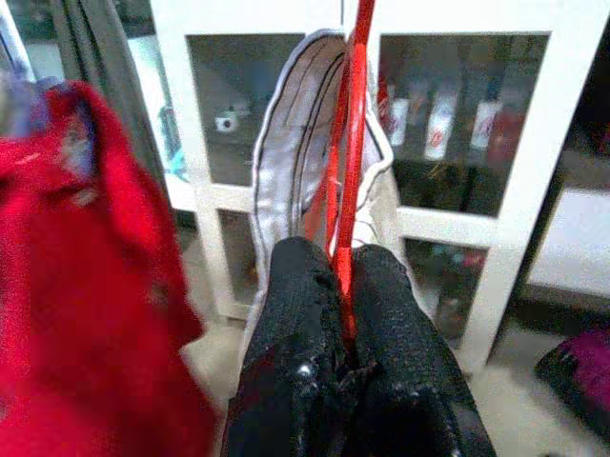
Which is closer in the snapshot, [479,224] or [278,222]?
[278,222]

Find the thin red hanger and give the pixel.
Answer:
(351, 142)

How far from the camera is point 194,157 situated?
87.2 cm

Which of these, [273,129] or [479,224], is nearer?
[273,129]

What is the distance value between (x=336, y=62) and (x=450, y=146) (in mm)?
683

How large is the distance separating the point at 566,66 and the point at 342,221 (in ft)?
2.250

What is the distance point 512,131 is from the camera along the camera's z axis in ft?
2.236

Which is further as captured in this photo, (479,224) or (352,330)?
(479,224)

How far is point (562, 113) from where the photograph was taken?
0.627m

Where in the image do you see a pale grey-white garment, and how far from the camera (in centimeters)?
[294, 142], 14.6 centimeters

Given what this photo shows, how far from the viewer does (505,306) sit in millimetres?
845

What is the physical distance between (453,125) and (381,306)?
75.1cm

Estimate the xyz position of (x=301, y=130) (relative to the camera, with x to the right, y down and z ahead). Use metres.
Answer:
(-0.001, -0.035, 0.145)

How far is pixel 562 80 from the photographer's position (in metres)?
0.606

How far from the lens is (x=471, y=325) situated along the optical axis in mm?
889

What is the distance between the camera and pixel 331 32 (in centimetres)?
13.0

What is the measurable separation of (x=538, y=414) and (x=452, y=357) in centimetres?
99.8

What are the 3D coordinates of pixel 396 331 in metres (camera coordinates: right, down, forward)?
(0.015, 0.018, 0.064)

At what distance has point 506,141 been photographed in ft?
2.275
